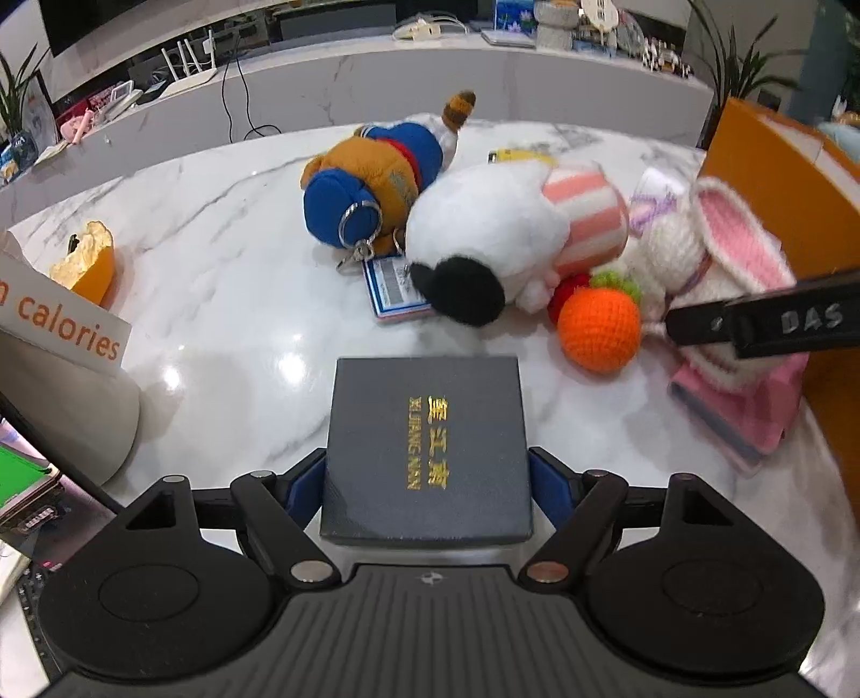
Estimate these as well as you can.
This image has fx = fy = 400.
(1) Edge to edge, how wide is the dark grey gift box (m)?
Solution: 0.07
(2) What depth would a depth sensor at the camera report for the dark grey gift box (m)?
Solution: 0.13
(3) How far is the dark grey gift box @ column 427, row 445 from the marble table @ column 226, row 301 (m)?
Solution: 0.17
